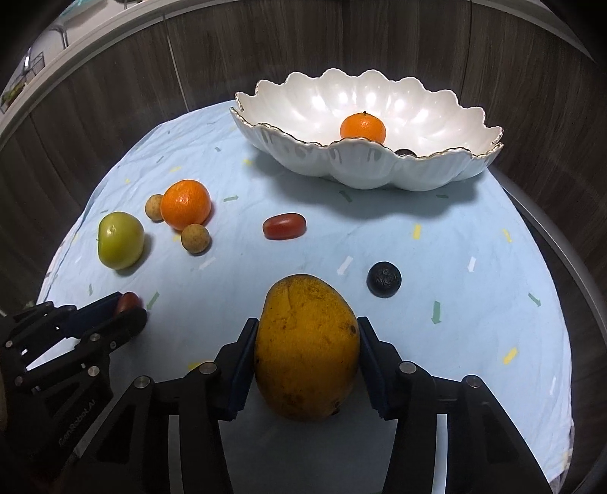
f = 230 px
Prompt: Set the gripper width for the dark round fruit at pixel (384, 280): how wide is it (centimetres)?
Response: About 2.1 centimetres

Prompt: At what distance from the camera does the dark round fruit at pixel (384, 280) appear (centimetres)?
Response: About 13.1 centimetres

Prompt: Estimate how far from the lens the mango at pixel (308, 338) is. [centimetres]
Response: About 9.0 centimetres

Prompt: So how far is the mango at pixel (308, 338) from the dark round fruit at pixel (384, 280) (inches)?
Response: About 2.5 inches

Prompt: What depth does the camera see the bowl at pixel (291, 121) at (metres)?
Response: About 0.260 metres

